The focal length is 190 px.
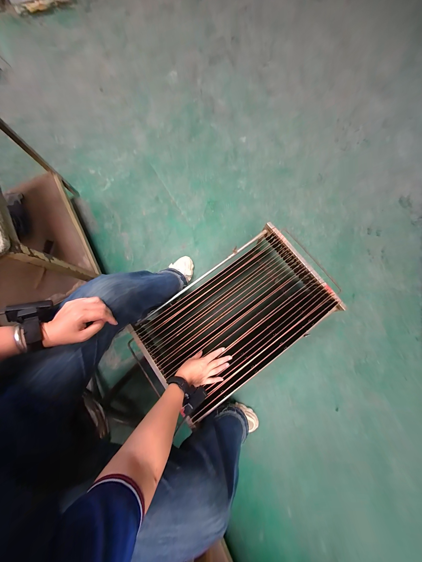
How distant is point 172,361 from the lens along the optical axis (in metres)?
0.597

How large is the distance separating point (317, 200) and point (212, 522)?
123.5 centimetres

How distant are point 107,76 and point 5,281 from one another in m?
1.327

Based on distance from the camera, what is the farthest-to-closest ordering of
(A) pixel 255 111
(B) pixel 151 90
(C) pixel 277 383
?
(B) pixel 151 90
(A) pixel 255 111
(C) pixel 277 383

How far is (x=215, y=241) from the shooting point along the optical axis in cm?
96.4

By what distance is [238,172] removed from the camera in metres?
1.040

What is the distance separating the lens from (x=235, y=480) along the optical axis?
0.432 metres

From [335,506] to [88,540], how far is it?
1.150 metres

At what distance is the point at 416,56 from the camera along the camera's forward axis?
131.6cm

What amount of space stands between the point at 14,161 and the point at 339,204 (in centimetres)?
183.9

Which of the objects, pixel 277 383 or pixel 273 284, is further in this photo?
pixel 277 383

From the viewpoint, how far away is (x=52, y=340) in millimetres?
361

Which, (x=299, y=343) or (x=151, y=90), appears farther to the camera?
(x=151, y=90)

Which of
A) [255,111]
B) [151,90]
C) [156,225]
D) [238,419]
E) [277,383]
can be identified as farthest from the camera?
[151,90]

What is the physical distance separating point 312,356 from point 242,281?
0.489m

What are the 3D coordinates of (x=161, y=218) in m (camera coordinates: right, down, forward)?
(-0.260, -0.331, 0.978)

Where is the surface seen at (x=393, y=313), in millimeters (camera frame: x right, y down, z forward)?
(839, 150, 854)

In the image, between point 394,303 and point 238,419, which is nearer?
point 238,419

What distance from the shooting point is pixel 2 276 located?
66.7 cm

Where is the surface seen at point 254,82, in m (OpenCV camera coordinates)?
(0.280, -1.290, 1.205)

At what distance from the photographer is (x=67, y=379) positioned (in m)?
0.395

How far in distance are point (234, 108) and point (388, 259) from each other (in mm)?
1208

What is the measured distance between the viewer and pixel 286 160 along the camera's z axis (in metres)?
1.068
